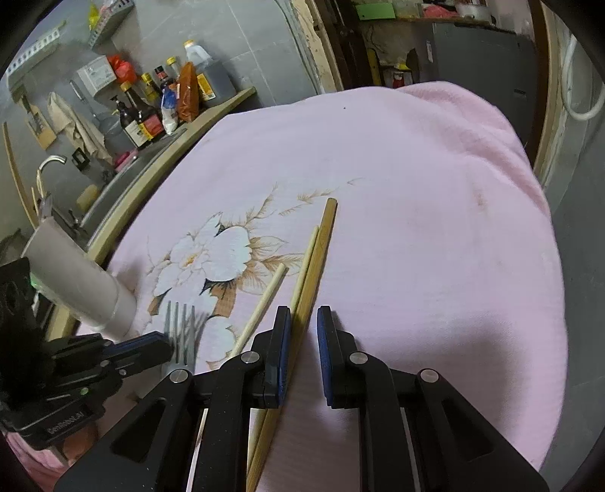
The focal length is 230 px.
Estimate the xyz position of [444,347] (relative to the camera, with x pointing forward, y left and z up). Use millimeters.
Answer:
(91, -71, -46)

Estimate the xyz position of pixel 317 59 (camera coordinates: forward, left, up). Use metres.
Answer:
(0.469, -0.048, 0.526)

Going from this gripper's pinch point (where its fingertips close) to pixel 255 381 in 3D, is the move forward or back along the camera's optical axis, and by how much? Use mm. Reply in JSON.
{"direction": "back", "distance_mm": 58}

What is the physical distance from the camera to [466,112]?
160mm

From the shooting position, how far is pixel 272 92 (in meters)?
0.594

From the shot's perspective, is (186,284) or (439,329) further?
(186,284)

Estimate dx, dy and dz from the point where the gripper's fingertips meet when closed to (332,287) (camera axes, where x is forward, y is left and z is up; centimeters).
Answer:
(0.6, -1.8, 1.6)

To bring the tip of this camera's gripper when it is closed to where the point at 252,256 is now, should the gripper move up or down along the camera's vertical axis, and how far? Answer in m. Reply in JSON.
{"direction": "up", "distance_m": 0.033}

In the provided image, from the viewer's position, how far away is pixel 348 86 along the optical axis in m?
0.593

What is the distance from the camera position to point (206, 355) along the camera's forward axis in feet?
0.443

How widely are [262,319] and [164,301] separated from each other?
0.325 feet

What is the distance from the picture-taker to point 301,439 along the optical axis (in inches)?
3.51

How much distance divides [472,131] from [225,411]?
10.01 inches

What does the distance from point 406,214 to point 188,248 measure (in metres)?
0.186

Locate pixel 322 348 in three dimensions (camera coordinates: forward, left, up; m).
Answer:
(0.094, -0.010, -0.041)

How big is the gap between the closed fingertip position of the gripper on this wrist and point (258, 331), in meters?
0.030

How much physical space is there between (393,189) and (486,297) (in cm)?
10.2

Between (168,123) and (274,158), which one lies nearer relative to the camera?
(274,158)

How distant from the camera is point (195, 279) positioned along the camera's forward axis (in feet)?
0.574

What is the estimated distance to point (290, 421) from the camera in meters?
0.097

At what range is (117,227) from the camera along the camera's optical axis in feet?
1.093

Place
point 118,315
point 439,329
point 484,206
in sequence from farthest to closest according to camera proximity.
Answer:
1. point 118,315
2. point 484,206
3. point 439,329

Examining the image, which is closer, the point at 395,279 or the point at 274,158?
the point at 395,279

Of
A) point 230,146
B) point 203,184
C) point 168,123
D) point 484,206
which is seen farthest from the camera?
point 168,123

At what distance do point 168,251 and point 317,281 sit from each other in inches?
6.47

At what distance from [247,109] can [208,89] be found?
0.490 feet

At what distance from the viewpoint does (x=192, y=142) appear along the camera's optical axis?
0.455 meters
